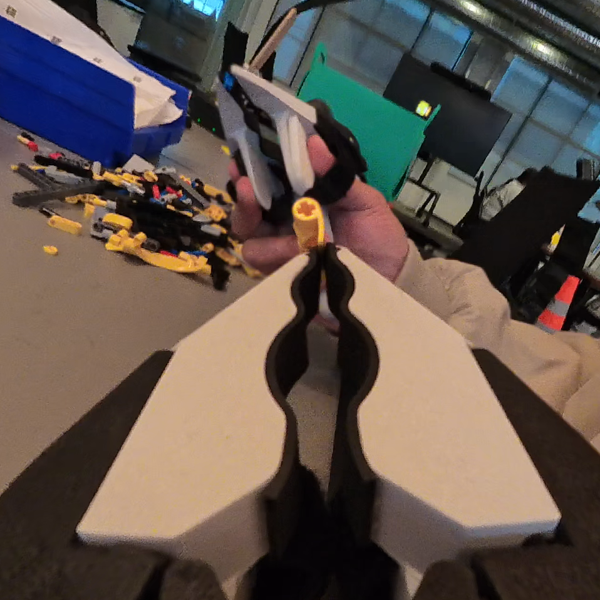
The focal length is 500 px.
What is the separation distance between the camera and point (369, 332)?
3.94 inches

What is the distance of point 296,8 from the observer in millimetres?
1491

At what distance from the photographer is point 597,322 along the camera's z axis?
3.511m

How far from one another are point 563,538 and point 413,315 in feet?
0.167

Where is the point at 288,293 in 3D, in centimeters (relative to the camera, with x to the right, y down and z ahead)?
(-0.2, -0.1, 11.2)

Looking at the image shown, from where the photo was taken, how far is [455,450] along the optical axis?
74 millimetres

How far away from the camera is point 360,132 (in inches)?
58.23

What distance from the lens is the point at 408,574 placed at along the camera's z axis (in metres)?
0.208

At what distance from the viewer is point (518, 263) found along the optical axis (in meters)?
1.274

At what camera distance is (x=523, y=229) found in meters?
1.348

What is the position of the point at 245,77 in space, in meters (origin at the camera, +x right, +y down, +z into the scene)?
(-0.028, -0.120, 0.276)

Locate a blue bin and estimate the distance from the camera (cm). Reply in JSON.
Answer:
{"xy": [41, 77], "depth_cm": 56.1}
